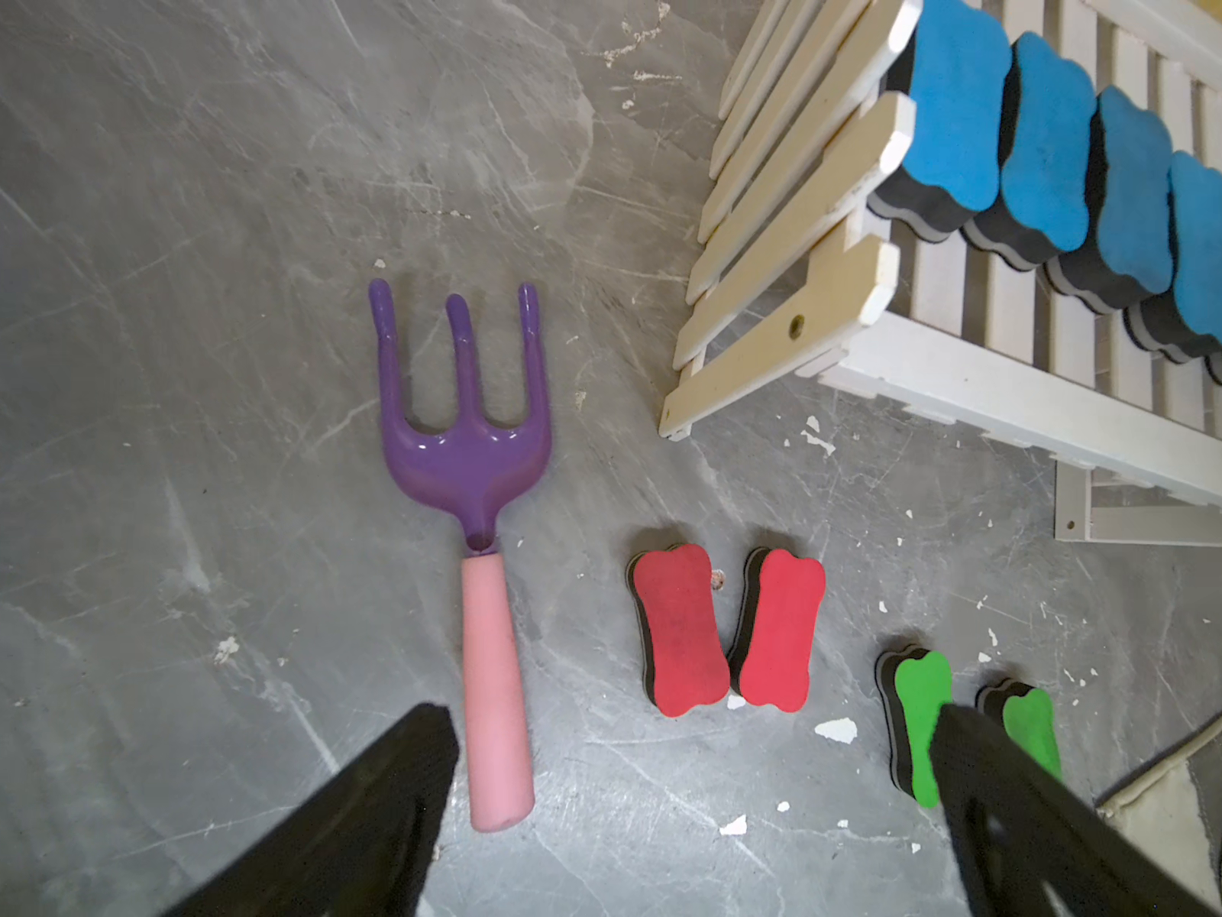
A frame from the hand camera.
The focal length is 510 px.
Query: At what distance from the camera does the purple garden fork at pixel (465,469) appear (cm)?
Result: About 23.1 centimeters from the camera.
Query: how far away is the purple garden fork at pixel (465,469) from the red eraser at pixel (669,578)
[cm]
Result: I get 10.5 centimeters.
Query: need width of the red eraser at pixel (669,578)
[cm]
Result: It's about 3.5 centimeters across.
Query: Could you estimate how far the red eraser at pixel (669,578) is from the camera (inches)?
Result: I'd estimate 9.6 inches.
